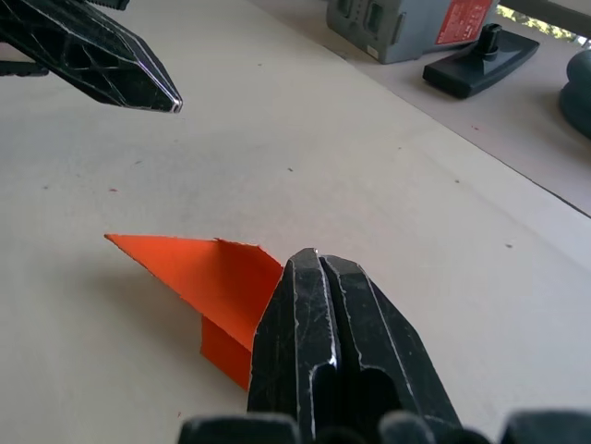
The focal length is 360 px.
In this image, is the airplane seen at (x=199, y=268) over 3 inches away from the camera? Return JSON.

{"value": true}

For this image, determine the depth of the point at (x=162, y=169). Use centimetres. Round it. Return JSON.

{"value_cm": 25}

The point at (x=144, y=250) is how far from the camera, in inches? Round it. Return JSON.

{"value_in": 6}

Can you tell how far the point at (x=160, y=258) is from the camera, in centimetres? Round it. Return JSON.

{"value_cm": 15}

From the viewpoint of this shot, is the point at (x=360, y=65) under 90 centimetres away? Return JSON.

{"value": true}

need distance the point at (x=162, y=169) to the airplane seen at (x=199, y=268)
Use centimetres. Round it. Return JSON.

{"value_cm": 11}

